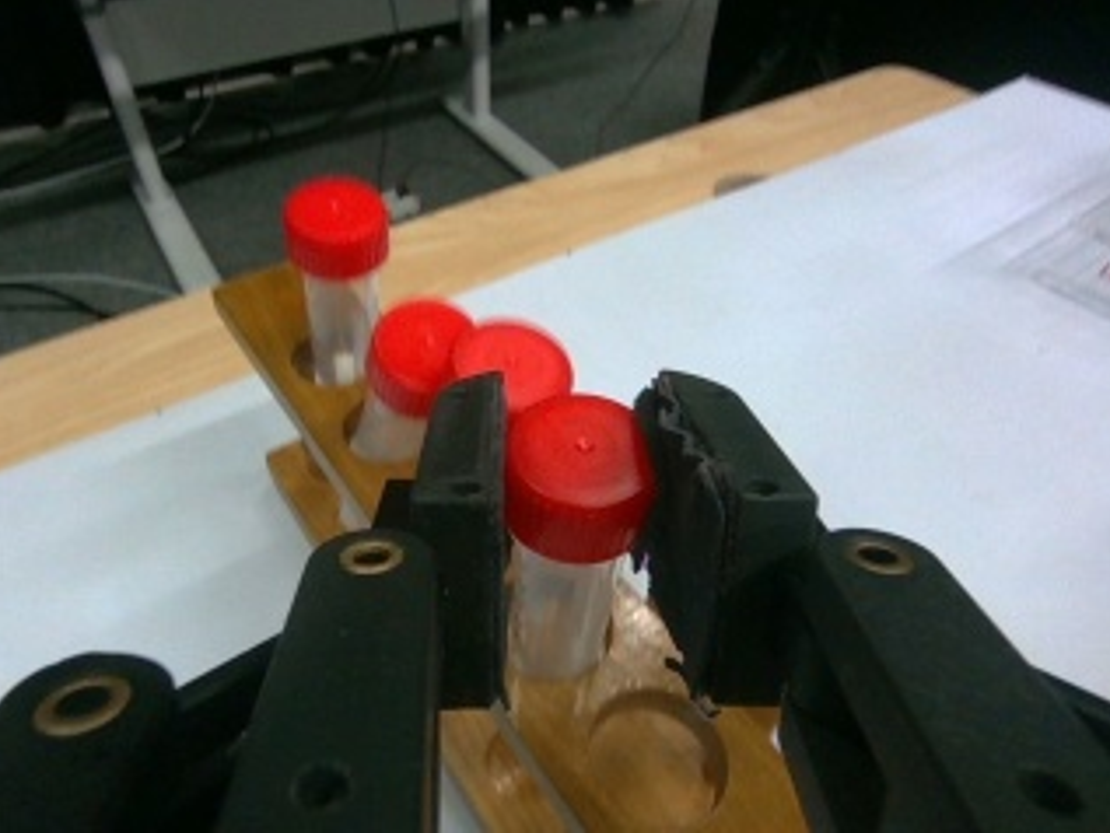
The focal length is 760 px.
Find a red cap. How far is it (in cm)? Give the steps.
Position in the image: (583, 488)
Opposite edges: (581, 397), (581, 561)
Size in pixels = 561 - 397 = 164 px
Physical size ≈ 1.9 cm
Distance from the camera = focal length · physical size / size in pixels = 760 · 1.9 / 164 = 8.8 cm
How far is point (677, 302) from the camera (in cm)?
34.8
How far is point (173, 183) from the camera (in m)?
1.65
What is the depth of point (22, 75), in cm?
170.5
